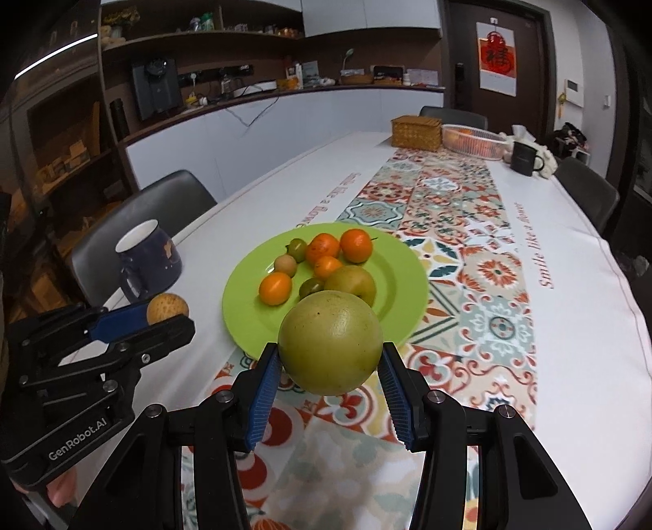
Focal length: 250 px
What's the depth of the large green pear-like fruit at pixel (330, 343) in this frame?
0.10 metres
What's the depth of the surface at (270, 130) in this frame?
1.21 metres
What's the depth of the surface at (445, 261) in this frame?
0.30 metres
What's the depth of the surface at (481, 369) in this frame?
0.19 metres
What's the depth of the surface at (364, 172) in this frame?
0.56 metres
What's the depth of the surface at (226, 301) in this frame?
0.25 metres
